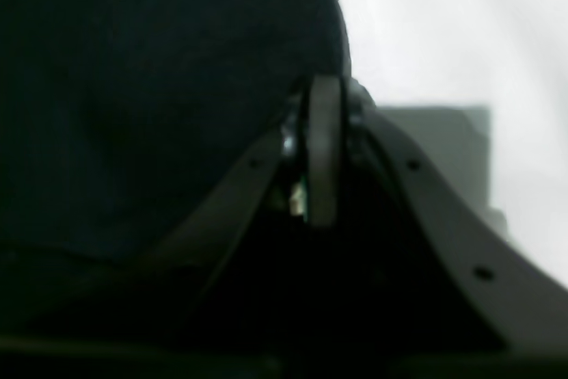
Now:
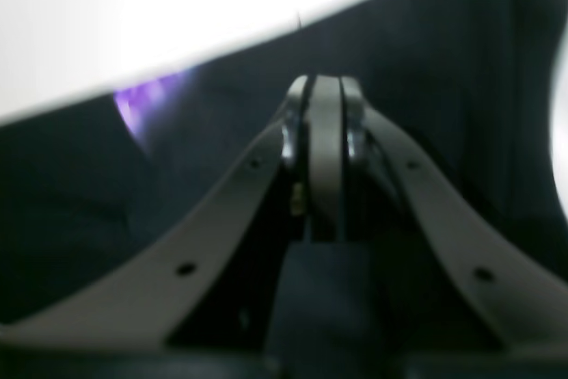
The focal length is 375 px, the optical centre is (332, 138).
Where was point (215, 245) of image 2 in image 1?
on the gripper
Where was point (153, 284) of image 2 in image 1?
on the gripper
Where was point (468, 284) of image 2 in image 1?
on the gripper
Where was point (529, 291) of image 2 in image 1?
on the gripper
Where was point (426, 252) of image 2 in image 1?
on the gripper
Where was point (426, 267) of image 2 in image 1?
on the gripper
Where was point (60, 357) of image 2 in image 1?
on the gripper
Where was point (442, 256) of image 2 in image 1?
on the gripper
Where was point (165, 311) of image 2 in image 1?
on the gripper
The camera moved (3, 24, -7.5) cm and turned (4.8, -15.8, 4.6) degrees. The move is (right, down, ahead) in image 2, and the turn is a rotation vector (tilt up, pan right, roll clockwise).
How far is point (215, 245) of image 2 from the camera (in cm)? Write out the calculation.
In image 1: it moves with the camera, so can't triangulate
Depth by eye ≈ 6.3 cm
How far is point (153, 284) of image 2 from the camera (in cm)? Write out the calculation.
In image 1: it moves with the camera, so can't triangulate
Depth by eye ≈ 5.5 cm
